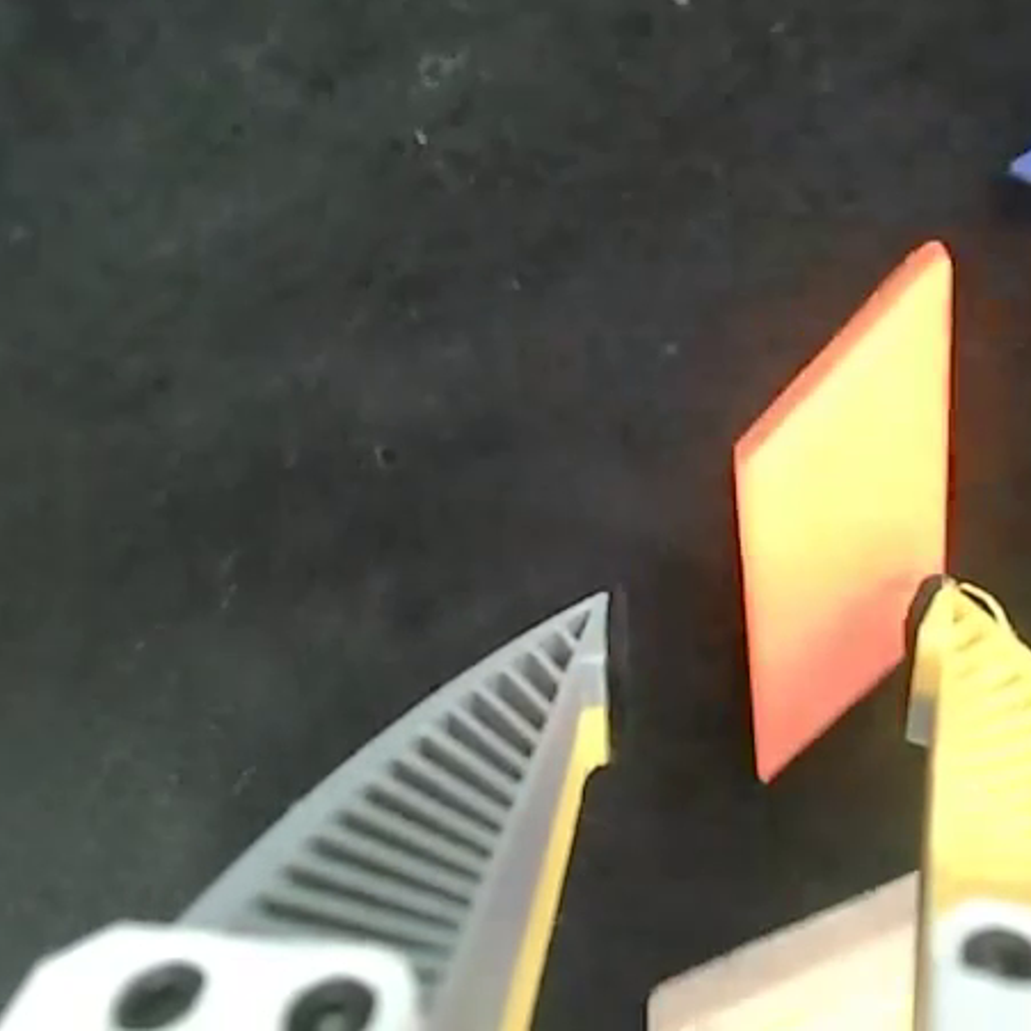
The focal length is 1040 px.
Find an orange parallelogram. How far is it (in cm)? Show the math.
Location: (844, 460)
Endpoints: (739, 510), (945, 510)
Size in pixels = 945 - 739 = 206 px
Physical size ~ 2.7 cm
Depth = focal length * physical size / size in pixels = 1040 * 2.7 / 206 = 13.6 cm
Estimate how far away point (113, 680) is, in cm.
13.8
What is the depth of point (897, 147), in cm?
11.7
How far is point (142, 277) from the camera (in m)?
0.118
